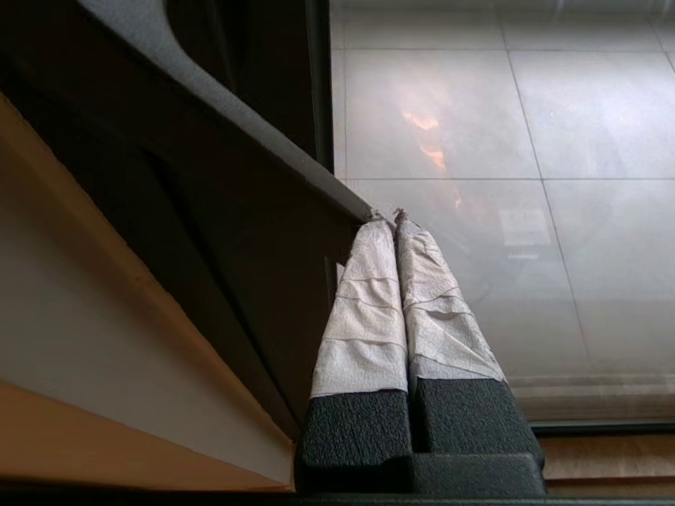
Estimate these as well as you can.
Query: I want to know how far the point at [547, 370] is from the camera. Measure in centimetres.
Result: 114.8 centimeters.
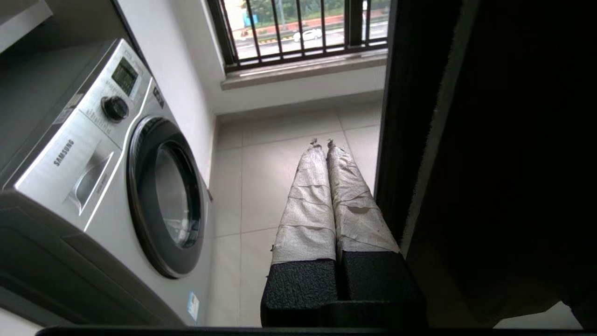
Query: I want to know how far the point at [99, 283] is from the camera. Measure in centimetres.
Result: 66.5 centimeters.
